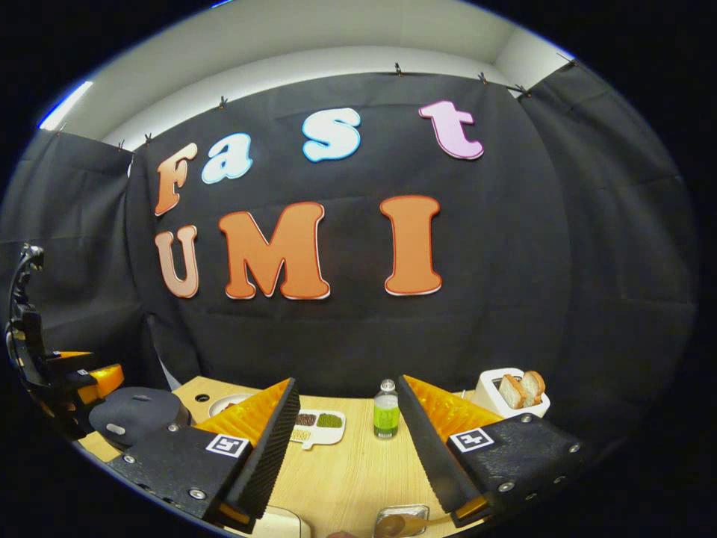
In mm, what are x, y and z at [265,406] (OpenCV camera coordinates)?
(-48, 83, 100)

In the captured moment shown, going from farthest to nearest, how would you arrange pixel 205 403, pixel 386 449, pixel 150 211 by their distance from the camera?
1. pixel 150 211
2. pixel 205 403
3. pixel 386 449

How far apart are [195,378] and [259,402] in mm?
974

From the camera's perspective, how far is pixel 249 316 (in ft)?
2.330

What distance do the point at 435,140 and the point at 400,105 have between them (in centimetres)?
19.0

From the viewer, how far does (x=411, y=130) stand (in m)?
0.617

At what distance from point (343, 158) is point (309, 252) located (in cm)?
33.9

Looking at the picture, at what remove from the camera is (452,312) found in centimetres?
64.7

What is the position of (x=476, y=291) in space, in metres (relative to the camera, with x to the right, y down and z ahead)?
(0.346, 0.073, 0.635)

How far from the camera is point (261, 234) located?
678 mm

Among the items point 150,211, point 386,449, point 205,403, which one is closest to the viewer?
point 386,449

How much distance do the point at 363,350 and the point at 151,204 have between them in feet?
3.575

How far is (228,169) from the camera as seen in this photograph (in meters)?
0.664

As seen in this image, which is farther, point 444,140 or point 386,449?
point 444,140

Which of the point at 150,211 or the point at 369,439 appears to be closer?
the point at 369,439

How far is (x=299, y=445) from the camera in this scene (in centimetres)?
41.8

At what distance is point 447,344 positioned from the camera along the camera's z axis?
65.5 cm

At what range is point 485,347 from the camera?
64.1 centimetres

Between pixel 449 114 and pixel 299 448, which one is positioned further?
pixel 449 114

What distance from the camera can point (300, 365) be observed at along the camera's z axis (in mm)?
711

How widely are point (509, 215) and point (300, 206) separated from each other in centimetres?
63.2

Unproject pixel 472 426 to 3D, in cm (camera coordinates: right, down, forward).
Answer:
(5.3, 7.8, 7.6)

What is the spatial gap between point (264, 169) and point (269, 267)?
36.0 centimetres
